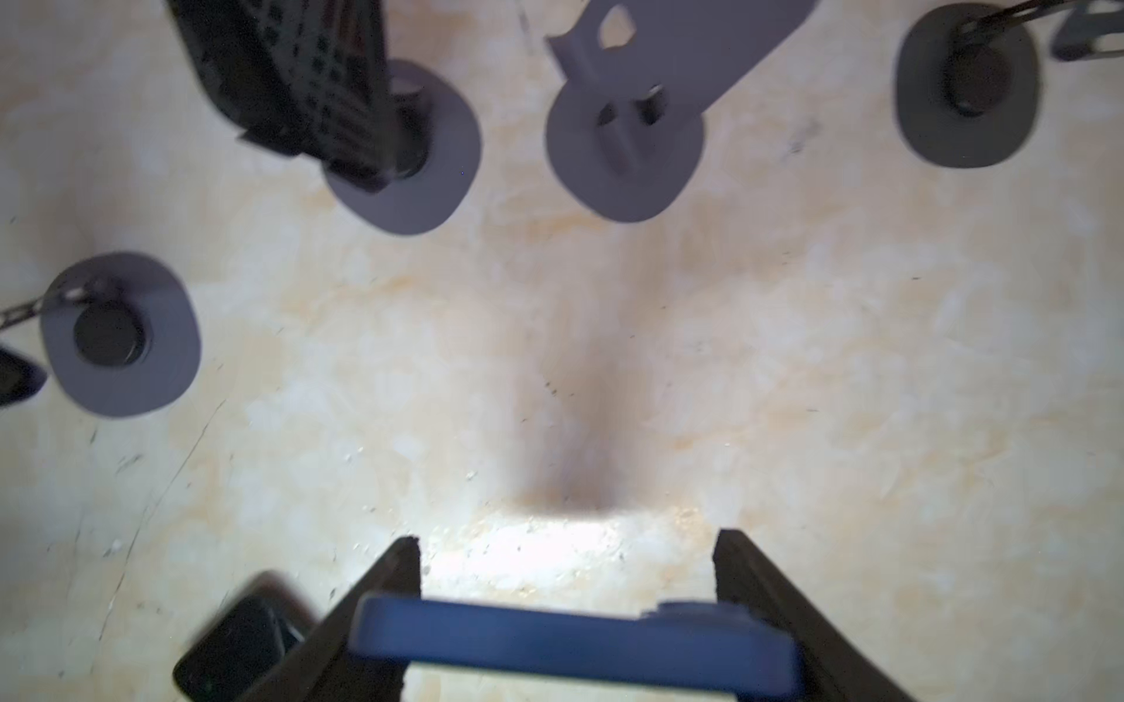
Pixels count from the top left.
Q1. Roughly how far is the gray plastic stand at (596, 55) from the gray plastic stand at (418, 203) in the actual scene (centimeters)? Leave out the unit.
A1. 11.4

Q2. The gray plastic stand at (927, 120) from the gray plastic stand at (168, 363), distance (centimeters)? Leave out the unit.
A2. 43.4

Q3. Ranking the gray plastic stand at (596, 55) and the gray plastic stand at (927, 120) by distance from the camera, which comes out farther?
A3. gray plastic stand at (927, 120)

